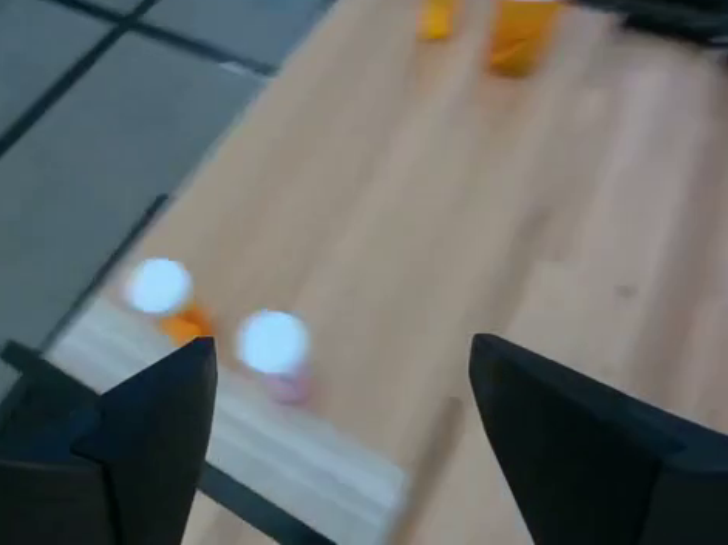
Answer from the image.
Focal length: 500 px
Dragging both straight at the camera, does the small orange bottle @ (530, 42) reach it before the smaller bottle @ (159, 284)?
No.
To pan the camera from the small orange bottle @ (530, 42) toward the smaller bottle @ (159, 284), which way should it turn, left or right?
Left.
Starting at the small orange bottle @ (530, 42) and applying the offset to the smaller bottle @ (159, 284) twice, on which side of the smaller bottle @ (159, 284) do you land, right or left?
Left.
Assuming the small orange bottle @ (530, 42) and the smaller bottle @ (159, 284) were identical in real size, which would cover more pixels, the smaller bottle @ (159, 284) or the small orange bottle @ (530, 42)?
The smaller bottle.
